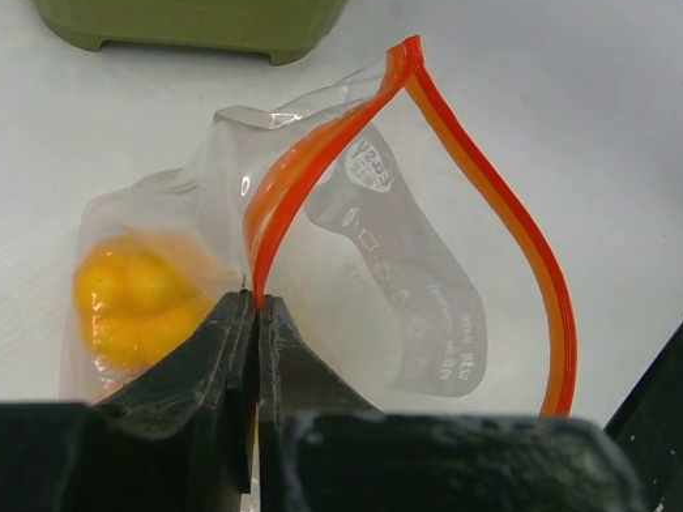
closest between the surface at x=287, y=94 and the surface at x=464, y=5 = surface at x=287, y=94
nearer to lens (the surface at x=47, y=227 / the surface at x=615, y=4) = surface at x=47, y=227
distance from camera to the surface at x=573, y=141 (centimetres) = 51.3
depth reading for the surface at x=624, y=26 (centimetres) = 60.8
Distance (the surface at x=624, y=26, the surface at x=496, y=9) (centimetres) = 15.0
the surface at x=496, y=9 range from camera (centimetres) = 55.6
